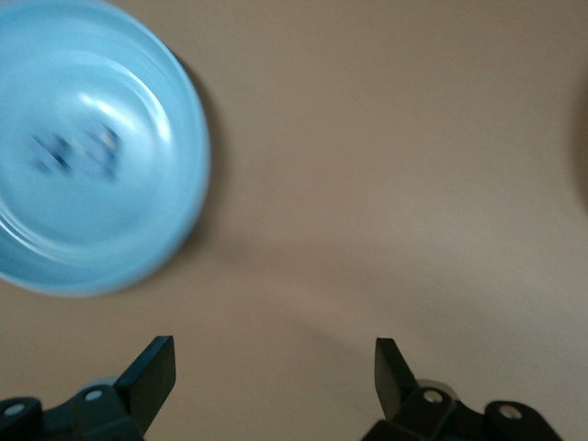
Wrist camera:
the blue plate at <105, 149> depth along approach from fingertips = 9.9 centimetres
the blue plate at <105, 149> offset from gripper (L/R) = left: 12.8 centimetres
Image vertical correction to aim the gripper at the blue plate at <105, 149> = up
